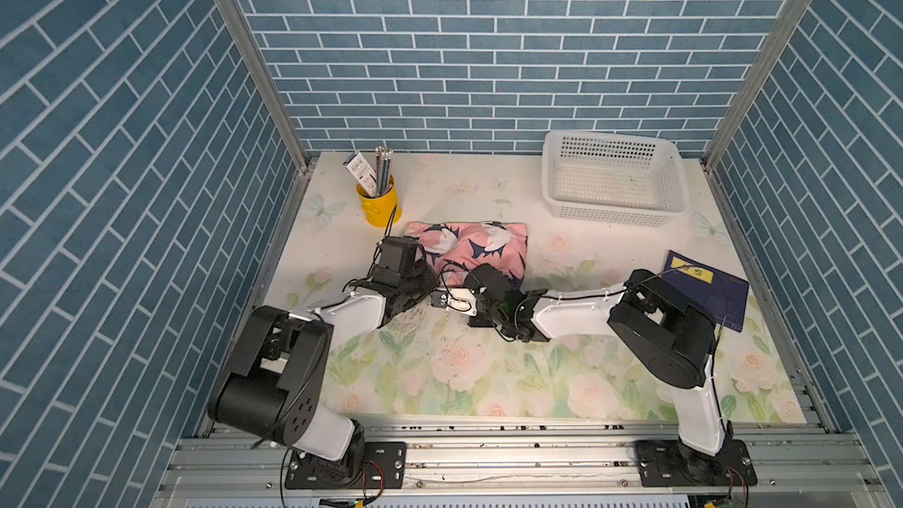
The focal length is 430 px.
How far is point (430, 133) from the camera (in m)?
1.193
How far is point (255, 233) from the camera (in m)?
1.026
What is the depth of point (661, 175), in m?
1.145
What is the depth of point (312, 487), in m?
0.726
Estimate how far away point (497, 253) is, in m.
0.997
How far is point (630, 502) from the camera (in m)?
0.718
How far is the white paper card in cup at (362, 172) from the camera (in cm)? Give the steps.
Endpoints: (348, 154), (376, 189)
True size ≈ 10.9 cm
Size in the image = sqrt((376 - 348)^2 + (189 - 154)^2) = 45 px
Distance = focal length * true size / size in the image = 430 * 10.9 / 45 = 104.2 cm
